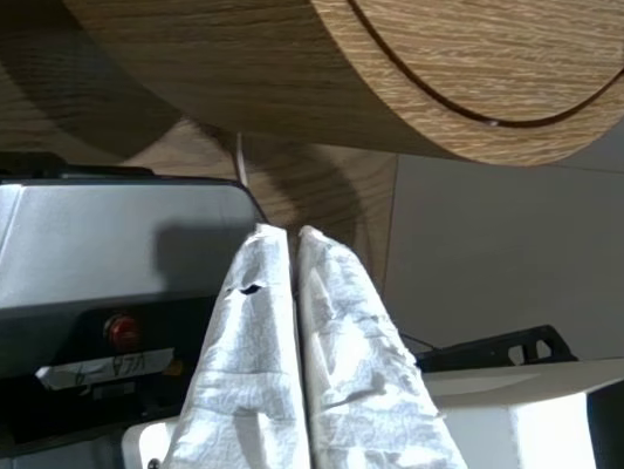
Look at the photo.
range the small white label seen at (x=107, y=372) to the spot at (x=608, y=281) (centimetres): 75.6
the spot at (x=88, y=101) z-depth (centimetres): 90.1
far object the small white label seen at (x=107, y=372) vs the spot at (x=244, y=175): spot at (x=244, y=175)
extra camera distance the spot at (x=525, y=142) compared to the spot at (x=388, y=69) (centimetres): 8.8
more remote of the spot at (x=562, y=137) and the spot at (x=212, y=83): spot at (x=562, y=137)
